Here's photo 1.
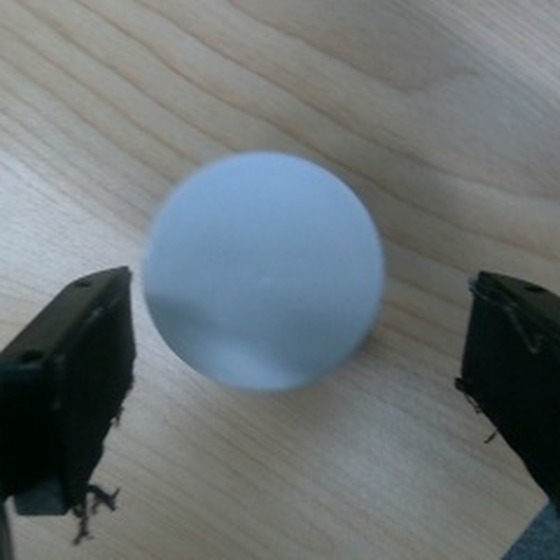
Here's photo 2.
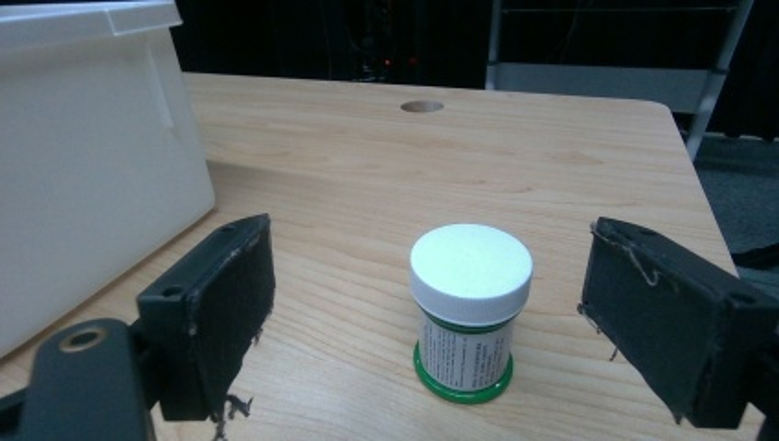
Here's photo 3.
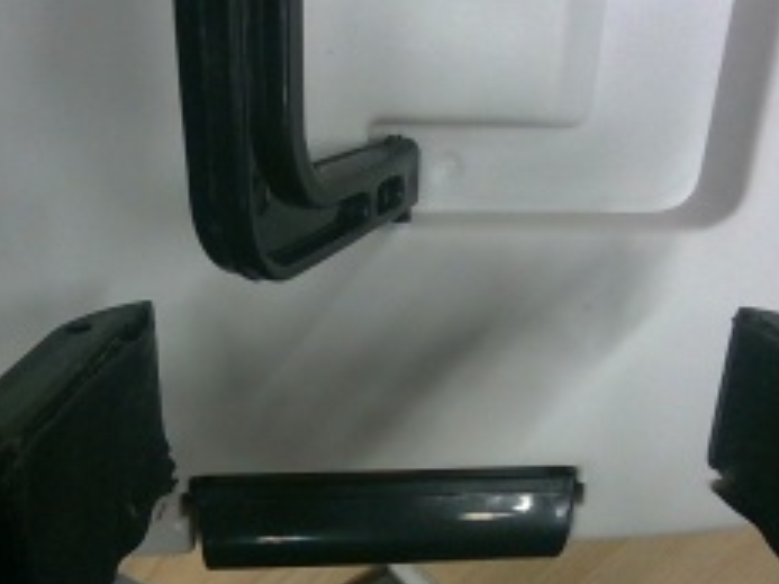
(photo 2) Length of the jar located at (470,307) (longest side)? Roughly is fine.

0.07 m

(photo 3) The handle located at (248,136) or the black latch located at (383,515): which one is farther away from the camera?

the black latch

